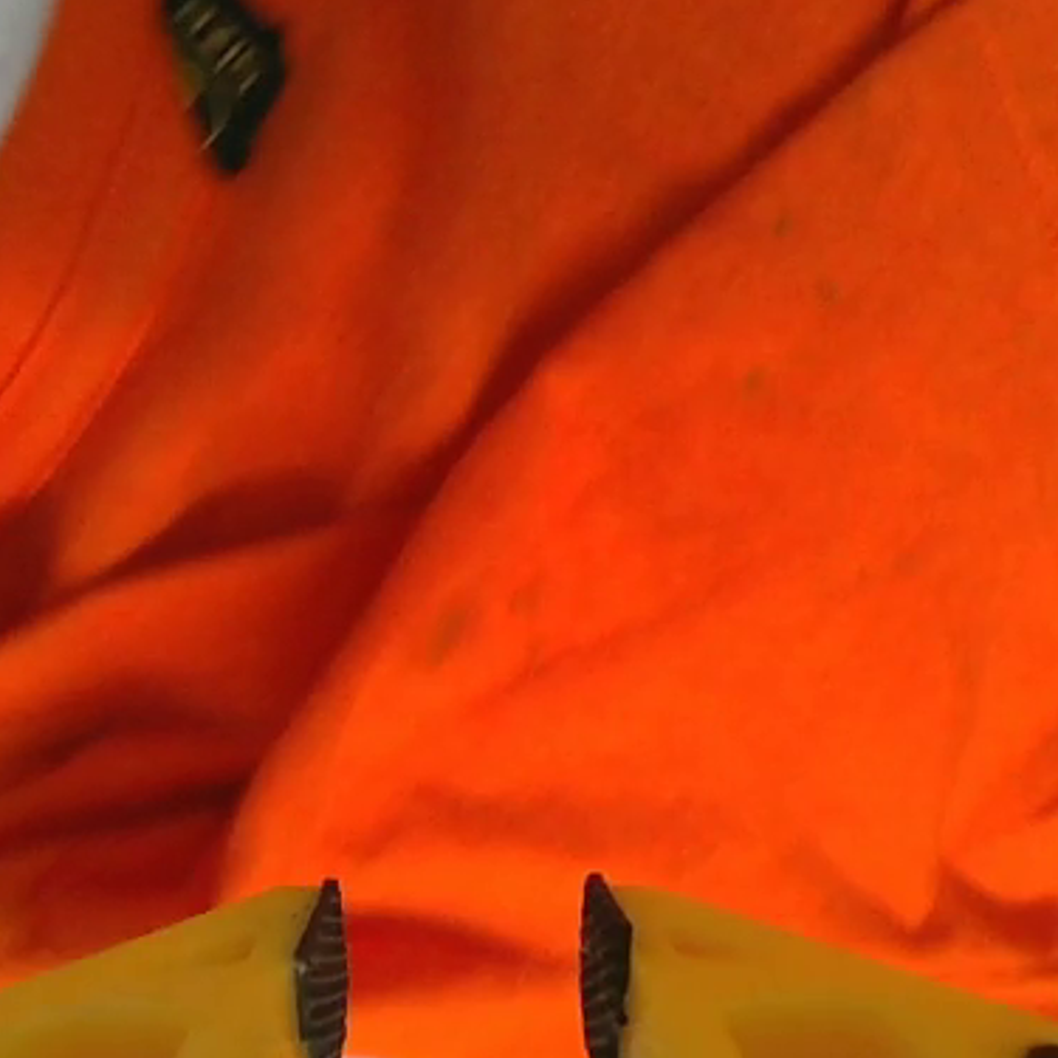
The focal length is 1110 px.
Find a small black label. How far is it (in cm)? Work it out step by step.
Location: (224, 57)
Endpoints: (182, 77), (283, 43)
Span in pixels = √((283 - 182)² + (77 - 43)²) = 107 px
Physical span ≈ 1.2 cm
Distance = focal length · physical span / span in pixels = 1110 · 1.2 / 107 = 12.4 cm
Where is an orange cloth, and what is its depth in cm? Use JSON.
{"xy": [726, 418], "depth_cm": 15.0}
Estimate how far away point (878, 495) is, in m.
0.159
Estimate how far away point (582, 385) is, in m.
0.141
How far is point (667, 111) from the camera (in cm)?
13.0
